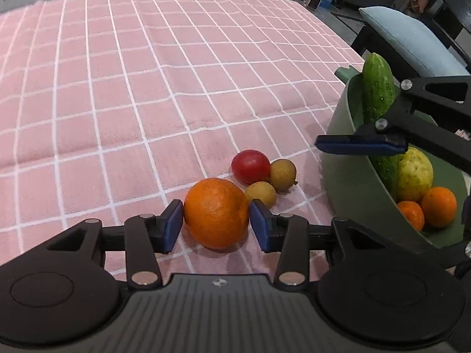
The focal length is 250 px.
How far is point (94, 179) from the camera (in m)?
0.173
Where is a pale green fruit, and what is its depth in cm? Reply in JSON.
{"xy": [414, 172], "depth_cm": 19.9}
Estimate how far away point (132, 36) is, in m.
0.288
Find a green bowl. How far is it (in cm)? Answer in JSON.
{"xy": [345, 183], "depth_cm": 17.1}
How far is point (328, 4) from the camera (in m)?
1.916
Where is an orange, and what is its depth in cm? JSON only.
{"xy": [216, 213], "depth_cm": 14.0}
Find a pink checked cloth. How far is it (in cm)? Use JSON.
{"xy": [151, 89], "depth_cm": 24.0}
